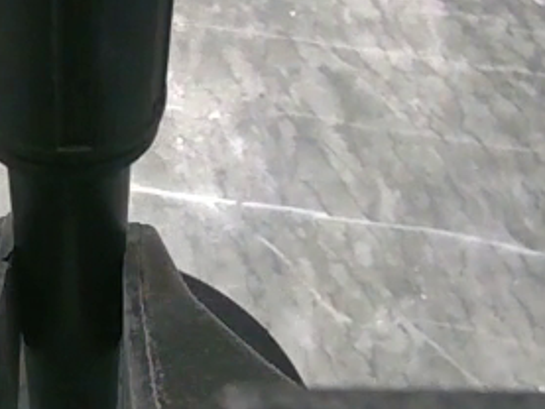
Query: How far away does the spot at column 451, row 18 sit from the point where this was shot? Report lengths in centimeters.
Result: 36.9 centimeters
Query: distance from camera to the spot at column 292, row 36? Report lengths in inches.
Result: 14.4 inches
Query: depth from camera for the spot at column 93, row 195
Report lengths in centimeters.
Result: 10.5 centimeters
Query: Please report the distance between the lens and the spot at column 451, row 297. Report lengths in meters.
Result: 0.325 meters
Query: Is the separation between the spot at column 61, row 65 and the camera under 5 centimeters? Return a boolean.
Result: false
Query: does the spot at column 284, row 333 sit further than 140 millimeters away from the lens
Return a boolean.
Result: true
